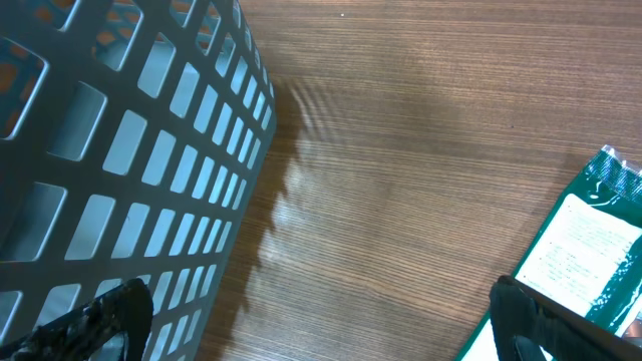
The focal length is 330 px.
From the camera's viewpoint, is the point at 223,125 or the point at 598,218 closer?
the point at 223,125

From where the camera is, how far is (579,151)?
0.275m

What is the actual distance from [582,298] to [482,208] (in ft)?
0.309

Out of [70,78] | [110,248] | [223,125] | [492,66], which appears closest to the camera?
[70,78]

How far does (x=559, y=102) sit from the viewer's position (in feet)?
0.948

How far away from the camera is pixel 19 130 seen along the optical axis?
98 mm

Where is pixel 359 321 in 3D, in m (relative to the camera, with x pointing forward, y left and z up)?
(0.280, -0.032, -0.121)

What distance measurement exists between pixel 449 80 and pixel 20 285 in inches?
13.15

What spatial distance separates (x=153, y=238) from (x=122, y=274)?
24 millimetres

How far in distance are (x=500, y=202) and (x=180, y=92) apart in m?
0.260

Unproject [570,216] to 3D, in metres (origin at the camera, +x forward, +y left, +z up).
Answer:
(0.263, -0.203, -0.029)

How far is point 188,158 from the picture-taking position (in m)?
0.186

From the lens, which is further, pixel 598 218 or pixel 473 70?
pixel 473 70

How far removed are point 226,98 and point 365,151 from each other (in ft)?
0.490

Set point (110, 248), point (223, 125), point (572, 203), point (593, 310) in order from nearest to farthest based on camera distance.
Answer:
point (110, 248) → point (223, 125) → point (593, 310) → point (572, 203)

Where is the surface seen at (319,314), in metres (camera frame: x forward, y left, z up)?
(0.289, 0.003, -0.118)

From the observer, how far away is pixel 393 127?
31.6 centimetres

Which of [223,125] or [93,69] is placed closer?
[93,69]

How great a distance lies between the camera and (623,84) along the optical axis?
0.281 m

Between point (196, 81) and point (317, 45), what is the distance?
0.700 ft

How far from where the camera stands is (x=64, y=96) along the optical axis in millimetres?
108

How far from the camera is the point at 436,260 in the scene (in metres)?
0.279

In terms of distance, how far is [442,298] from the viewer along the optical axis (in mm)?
270
